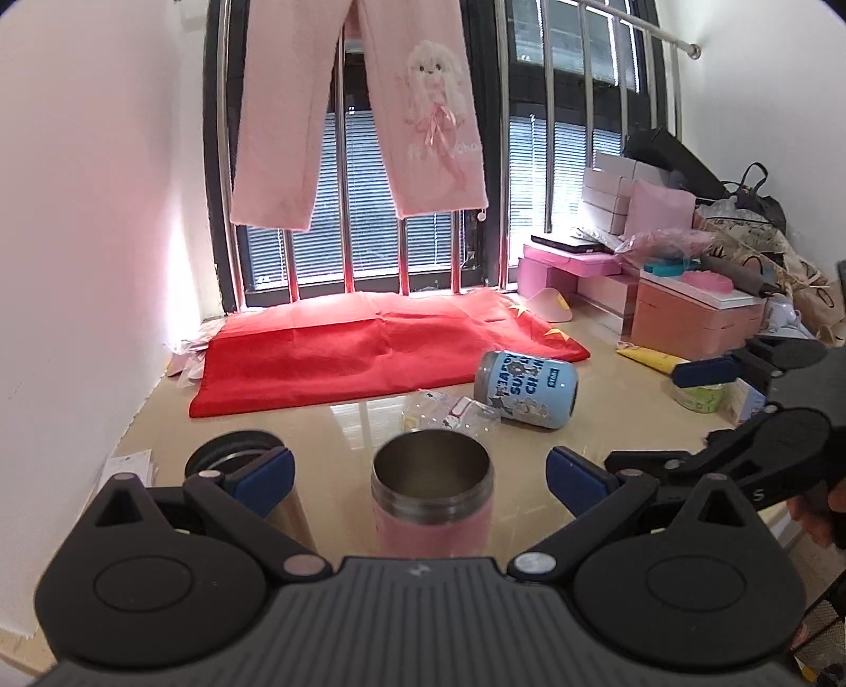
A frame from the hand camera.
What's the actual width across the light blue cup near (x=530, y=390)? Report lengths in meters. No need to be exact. 0.08 m
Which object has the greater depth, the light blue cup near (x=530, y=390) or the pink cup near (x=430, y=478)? the light blue cup
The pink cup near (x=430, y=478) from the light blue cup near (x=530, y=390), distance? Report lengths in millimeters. 197 mm
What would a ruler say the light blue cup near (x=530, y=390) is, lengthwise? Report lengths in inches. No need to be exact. 5 in
